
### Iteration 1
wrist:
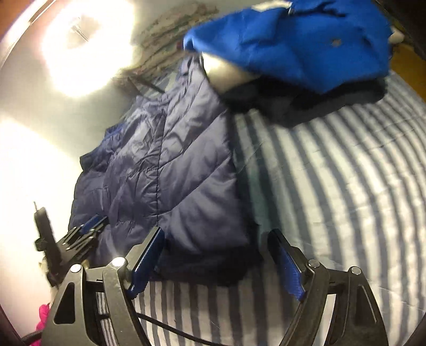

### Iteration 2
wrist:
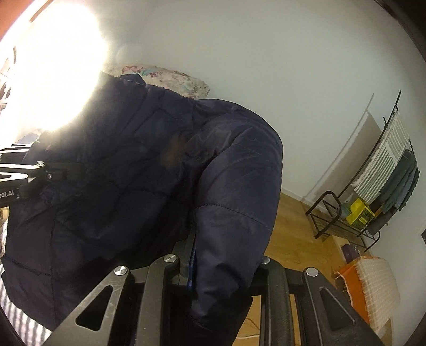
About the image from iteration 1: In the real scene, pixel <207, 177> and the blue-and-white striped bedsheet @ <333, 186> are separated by 11.0 cm, point to point.
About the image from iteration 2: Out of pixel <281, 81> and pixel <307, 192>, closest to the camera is pixel <281, 81>.
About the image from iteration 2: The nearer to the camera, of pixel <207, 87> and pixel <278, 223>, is pixel <207, 87>.
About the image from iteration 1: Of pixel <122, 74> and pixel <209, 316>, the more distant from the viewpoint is pixel <122, 74>.
